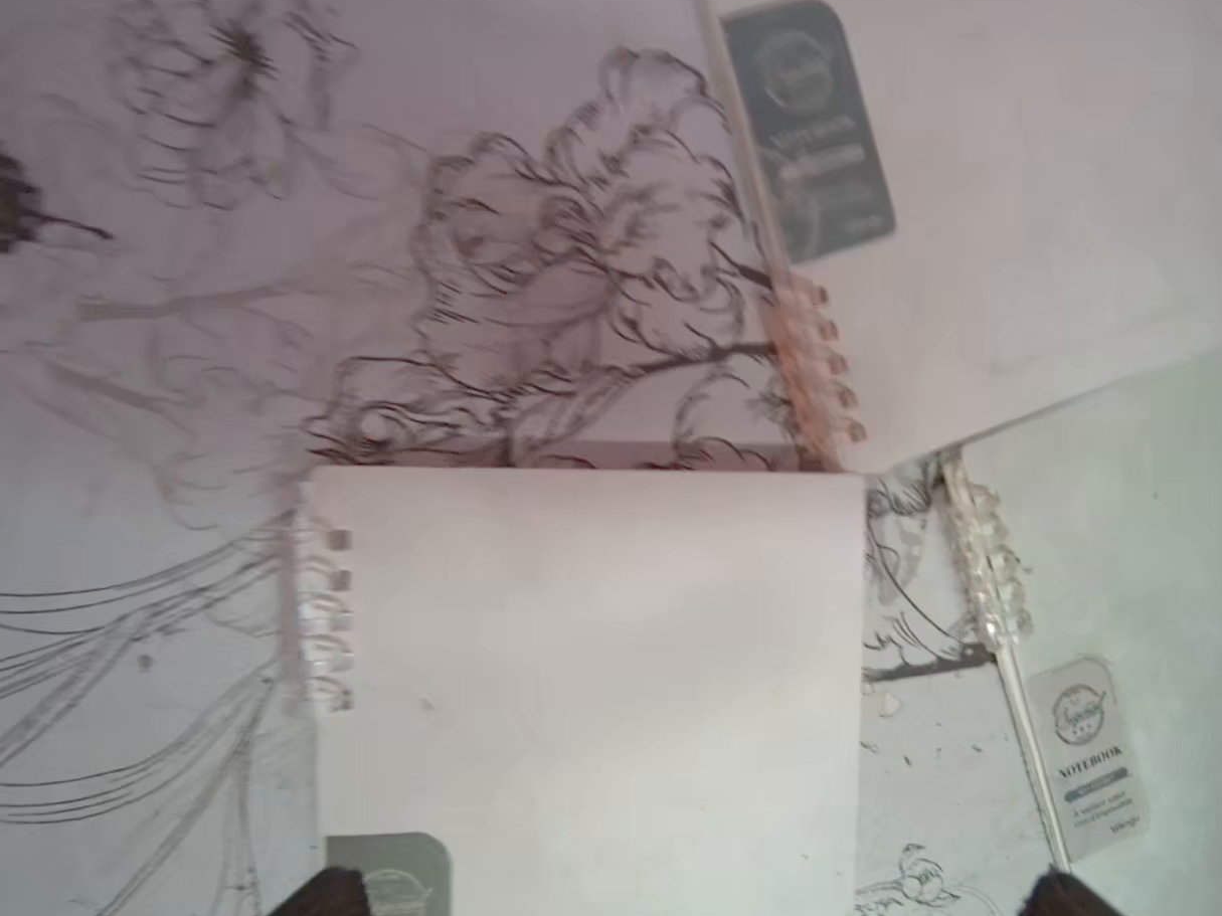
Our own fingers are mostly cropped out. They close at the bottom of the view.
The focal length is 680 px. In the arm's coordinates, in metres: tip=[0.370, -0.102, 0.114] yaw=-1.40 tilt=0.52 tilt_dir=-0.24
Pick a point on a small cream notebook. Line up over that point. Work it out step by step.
Small cream notebook: at (581, 647)
Going straight down, the gripper lands at: (624, 719)
Gap right in the image ≈ -0.012 m
Gap up in the image ≈ 0.020 m
Image right, in the arm's axes = (cos(yaw), sin(yaw)) = (cos(-1.40), sin(-1.40)) = (0.170, -0.985)
Image up, in the arm's axes = (-sin(yaw), cos(yaw)) = (0.985, 0.170)
Move = gap right × image right + gap up × image up = -0.012 × (0.170, -0.985) + 0.020 × (0.985, 0.170) = (0.018, 0.015) m
New position = tip + move = (0.370, -0.102) + (0.018, 0.015) = (0.388, -0.087) m
Length of the move = √(0.018² + 0.015²) = 0.023 m
Lined up before moving (within 0.02 m)? 0.023 ≥ 0.02, so no
